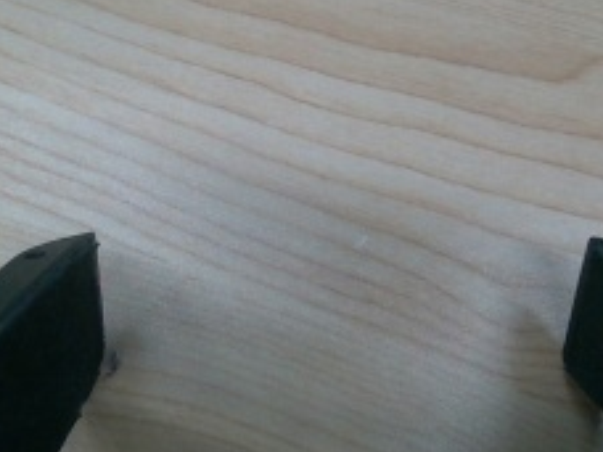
1. dist the surface at [115, 334] to the surface at [167, 188], in mm?
My estimate is 32 mm.
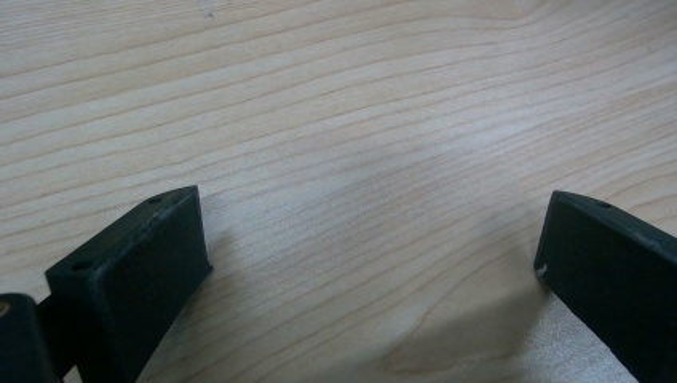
2. dist the surface at [237, 138] to the surface at [483, 257], in mm?
My estimate is 85 mm.
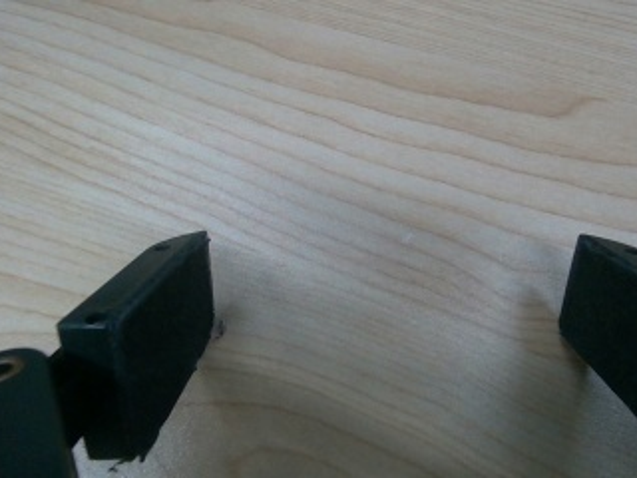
3. dist the surface at [616, 411] to the surface at [52, 172], in mm?
My estimate is 156 mm.
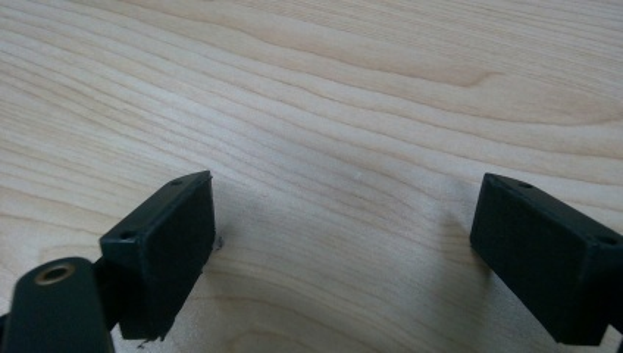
4. dist the surface at [340, 193] to the surface at [282, 193], in mm?
My estimate is 20 mm.
